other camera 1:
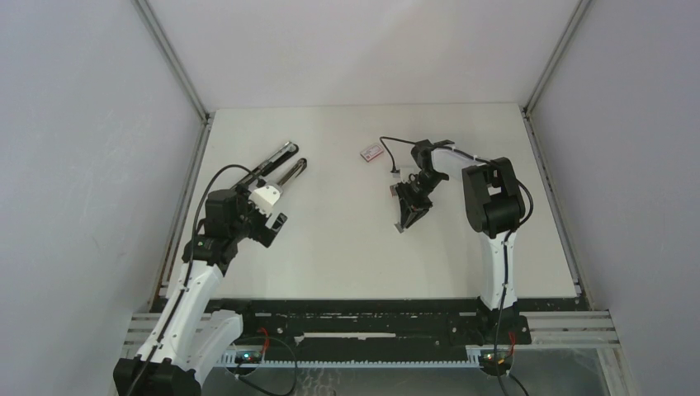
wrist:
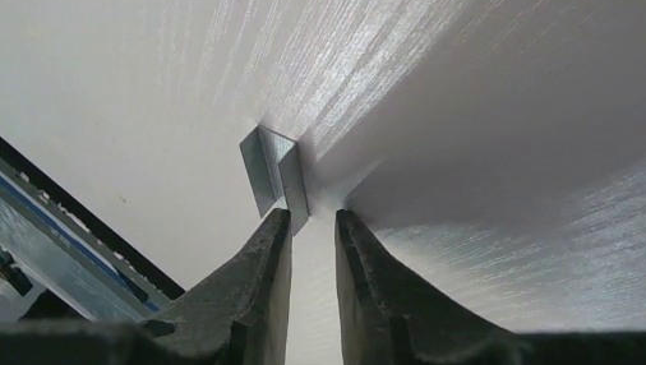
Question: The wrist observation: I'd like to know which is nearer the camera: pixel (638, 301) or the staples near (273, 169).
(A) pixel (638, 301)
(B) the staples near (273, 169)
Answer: (A)

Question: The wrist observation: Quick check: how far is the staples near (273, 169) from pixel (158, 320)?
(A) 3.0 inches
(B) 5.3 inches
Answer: (A)

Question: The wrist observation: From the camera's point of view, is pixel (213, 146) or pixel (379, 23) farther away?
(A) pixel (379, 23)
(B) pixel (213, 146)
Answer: (B)

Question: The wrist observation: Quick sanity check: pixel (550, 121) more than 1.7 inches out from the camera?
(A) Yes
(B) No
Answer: (A)

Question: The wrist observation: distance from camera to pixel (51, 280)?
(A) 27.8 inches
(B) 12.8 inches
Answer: (A)

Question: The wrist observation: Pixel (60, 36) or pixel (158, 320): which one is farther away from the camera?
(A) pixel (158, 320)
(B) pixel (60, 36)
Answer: (B)

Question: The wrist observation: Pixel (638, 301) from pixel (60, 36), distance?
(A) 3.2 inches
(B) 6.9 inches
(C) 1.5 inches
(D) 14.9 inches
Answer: (B)

